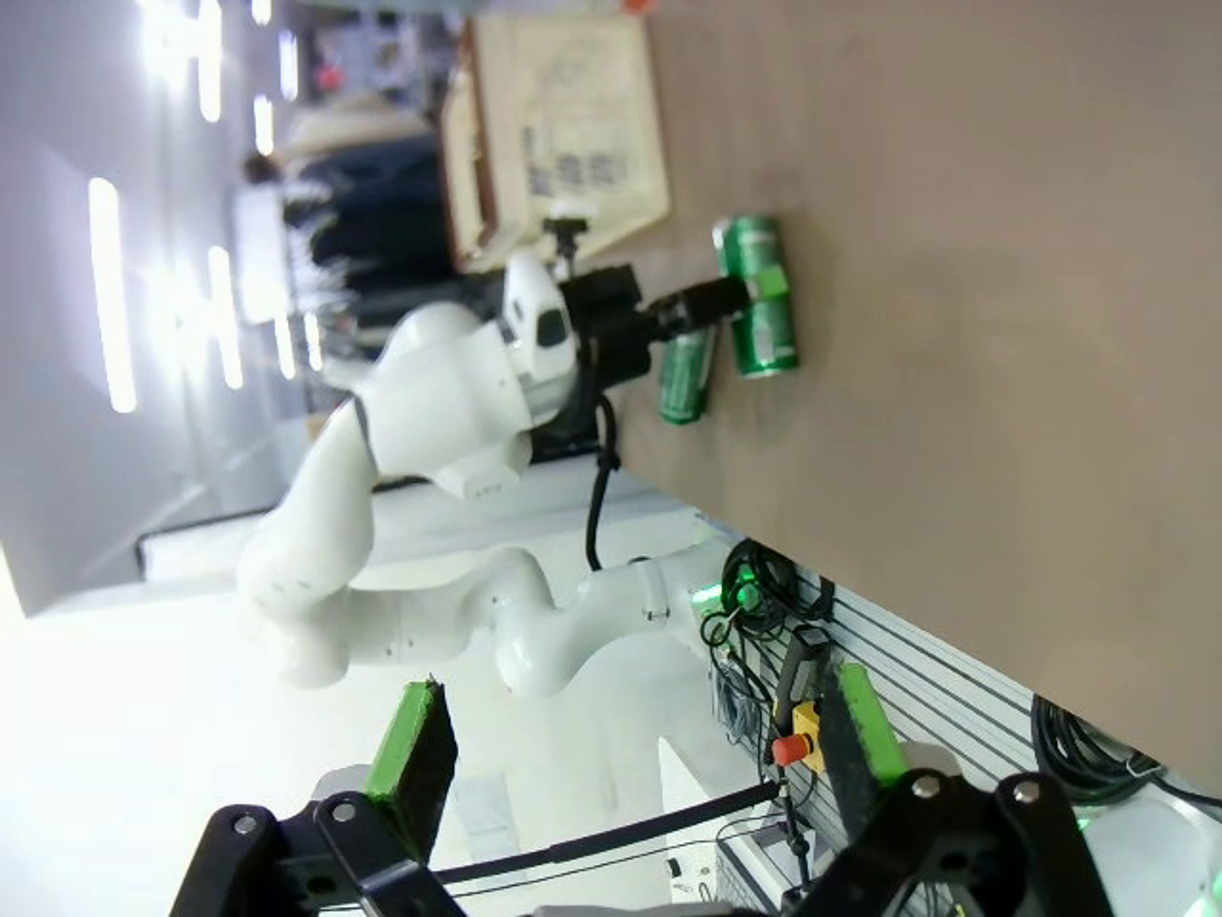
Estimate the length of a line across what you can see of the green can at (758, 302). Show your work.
Actual size ≈ 12.8 cm
Edges: (743, 217), (771, 373)
Apparent size = √((771 − 743)² + (373 − 217)²) = 158 px
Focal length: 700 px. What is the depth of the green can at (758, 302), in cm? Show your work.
Distance from the camera = focal length × actual size ÷ apparent size = 700 × 12.8 ÷ 158 = 56.7 cm
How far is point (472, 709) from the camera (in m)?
1.845
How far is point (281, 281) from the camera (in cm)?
260.9
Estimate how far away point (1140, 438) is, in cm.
26.8
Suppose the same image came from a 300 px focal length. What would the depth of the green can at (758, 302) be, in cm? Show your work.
Distance from the camera = focal length × actual size ÷ apparent size = 300 × 12.8 ÷ 158 = 24.3 cm
